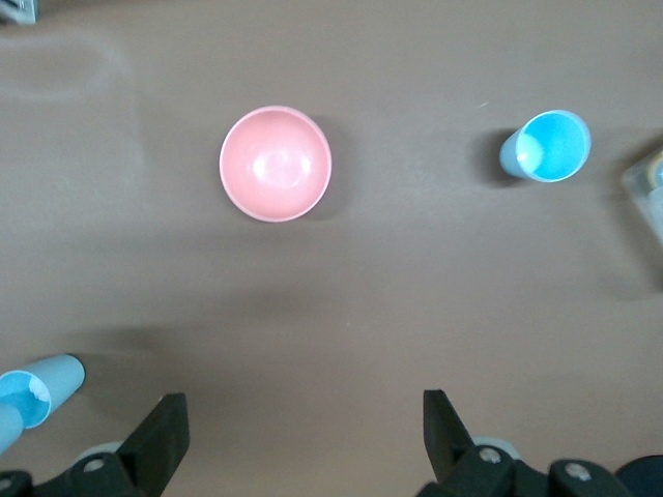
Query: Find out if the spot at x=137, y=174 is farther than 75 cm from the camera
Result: No
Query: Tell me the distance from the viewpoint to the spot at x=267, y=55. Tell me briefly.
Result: 51.1 cm from the camera.
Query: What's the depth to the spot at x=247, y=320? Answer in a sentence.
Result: It's roughly 55.6 cm from the lens.
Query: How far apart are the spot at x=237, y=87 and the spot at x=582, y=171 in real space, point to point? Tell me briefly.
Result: Best guess: 45.7 cm.
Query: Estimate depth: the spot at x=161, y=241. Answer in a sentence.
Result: Its depth is about 54.8 cm.
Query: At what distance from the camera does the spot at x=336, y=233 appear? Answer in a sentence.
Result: That's 53.5 cm.
